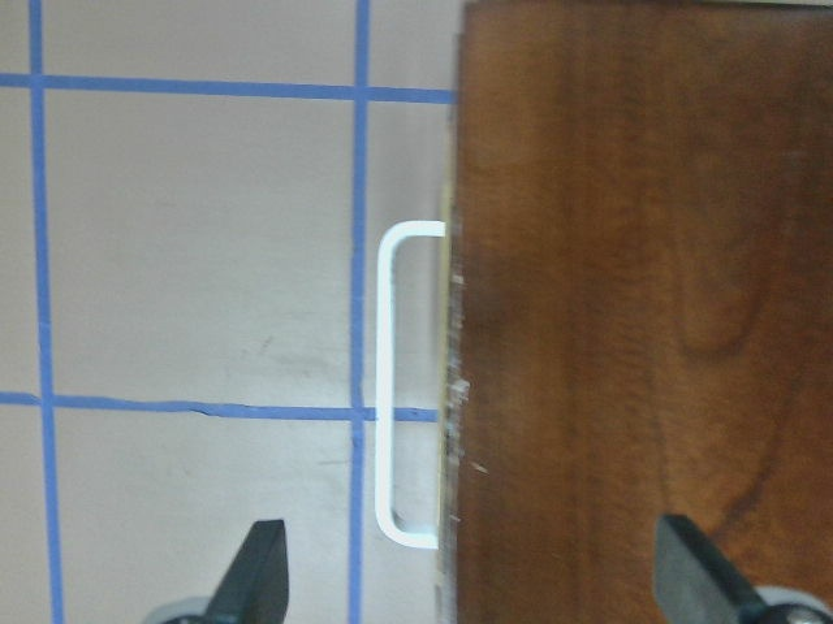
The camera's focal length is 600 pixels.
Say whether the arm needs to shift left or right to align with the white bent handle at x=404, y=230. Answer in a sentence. From the hand's current position, the white bent handle at x=404, y=230 is to the left.
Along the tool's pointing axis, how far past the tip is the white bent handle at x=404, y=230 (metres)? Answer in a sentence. The remaining forward travel before the fingers are even with the white bent handle at x=404, y=230 is 0.304 metres.
